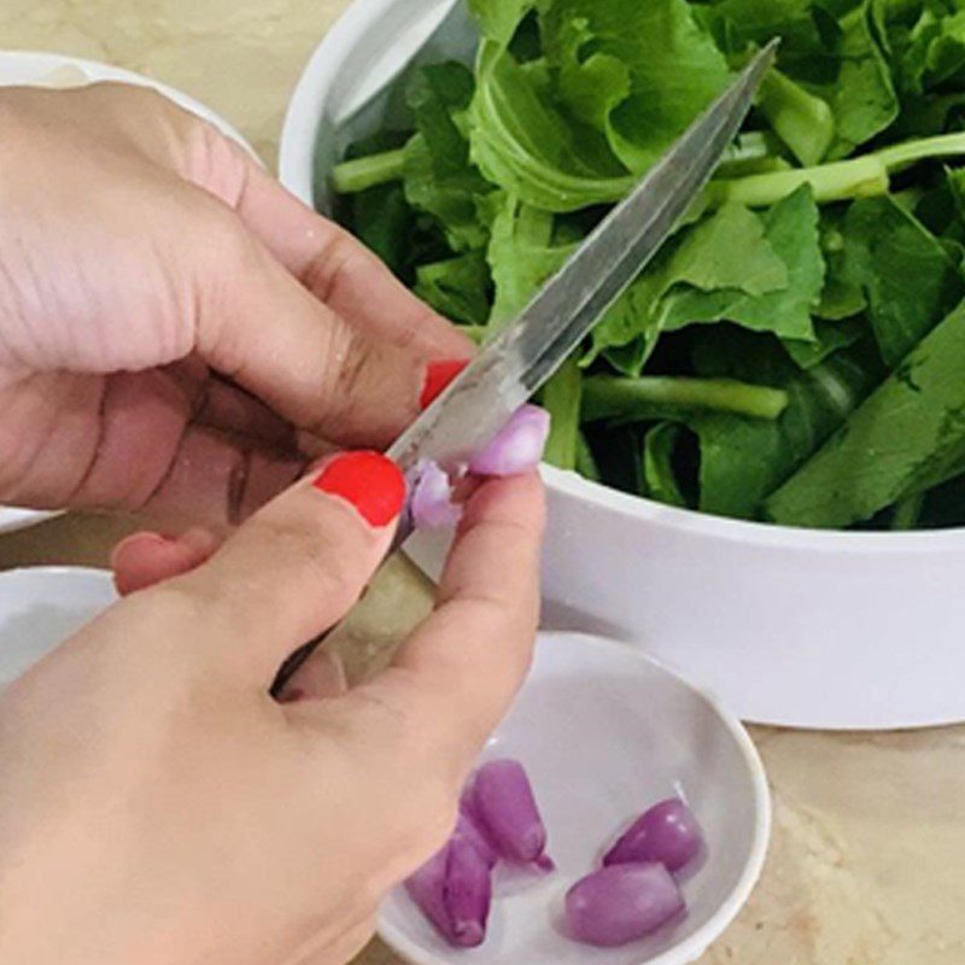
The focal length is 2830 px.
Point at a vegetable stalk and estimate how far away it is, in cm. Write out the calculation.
Position in the image: (677, 397)
Endpoints: (583, 397), (785, 399)
Size in the image = sqrt((785 - 583)^2 + (399 - 397)^2) = 202 px
Physical size ≈ 5.2 cm
Depth = focal length * physical size / size in the image = 2830 * 5.2 / 202 = 72.9 cm
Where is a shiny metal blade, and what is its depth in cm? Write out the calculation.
Position in the image: (571, 303)
Endpoints: (272, 689), (773, 42)
Size in the image = sqrt((773 - 272)^2 + (689 - 42)^2) = 818 px
Physical size ≈ 19.0 cm
Depth = focal length * physical size / size in the image = 2830 * 19.0 / 818 = 65.7 cm
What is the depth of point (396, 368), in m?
0.677
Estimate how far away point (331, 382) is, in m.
0.674
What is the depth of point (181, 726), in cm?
55.7
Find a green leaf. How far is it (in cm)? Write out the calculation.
Position in the image: (721, 280)
Endpoints: (584, 360), (816, 237)
Size in the image = sqrt((816 - 584)^2 + (360 - 237)^2) = 263 px
Physical size ≈ 6.6 cm
Depth = focal length * physical size / size in the image = 2830 * 6.6 / 263 = 71.0 cm
